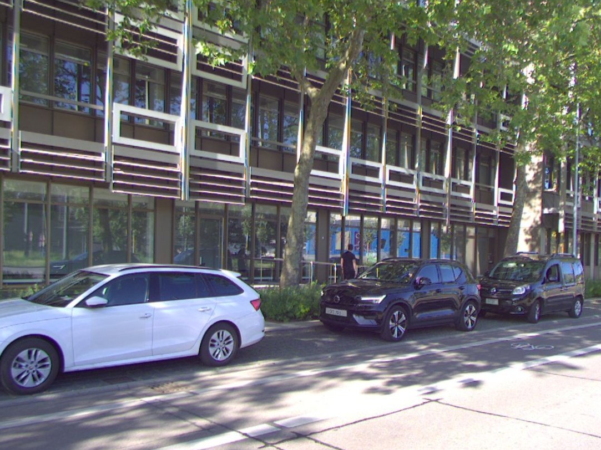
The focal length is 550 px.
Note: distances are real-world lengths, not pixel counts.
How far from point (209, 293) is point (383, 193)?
16.9 m

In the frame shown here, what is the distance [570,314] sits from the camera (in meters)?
16.6

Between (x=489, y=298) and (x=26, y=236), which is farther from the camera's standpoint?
(x=26, y=236)

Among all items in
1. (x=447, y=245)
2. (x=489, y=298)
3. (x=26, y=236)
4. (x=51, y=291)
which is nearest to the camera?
(x=51, y=291)

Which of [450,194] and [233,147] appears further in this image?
[450,194]

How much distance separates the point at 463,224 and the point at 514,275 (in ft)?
56.0

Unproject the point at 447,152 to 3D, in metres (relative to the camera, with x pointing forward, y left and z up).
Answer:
(27.69, -7.27, 3.43)

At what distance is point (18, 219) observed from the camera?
74.2 ft

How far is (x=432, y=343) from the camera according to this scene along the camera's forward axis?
1066 centimetres

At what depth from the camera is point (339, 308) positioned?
10.9 m

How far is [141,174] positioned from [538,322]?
11.8 m

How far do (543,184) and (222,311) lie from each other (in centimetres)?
2803

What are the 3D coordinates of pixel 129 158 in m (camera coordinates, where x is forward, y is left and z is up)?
(17.29, 5.36, 2.01)

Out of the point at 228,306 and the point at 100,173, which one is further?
the point at 100,173

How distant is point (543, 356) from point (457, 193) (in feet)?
64.4

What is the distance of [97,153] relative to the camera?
16.5 metres

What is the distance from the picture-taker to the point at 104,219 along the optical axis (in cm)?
2500

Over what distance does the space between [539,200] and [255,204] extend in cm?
1870

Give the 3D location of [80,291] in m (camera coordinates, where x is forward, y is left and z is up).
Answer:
(7.02, 2.85, -0.83)

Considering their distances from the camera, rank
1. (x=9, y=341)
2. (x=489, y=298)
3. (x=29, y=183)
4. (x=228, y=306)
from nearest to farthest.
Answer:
(x=9, y=341) → (x=228, y=306) → (x=489, y=298) → (x=29, y=183)

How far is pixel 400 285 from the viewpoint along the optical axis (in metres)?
11.2

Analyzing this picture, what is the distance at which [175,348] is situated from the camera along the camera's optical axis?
7.59 metres

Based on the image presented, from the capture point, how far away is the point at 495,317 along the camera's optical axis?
592 inches
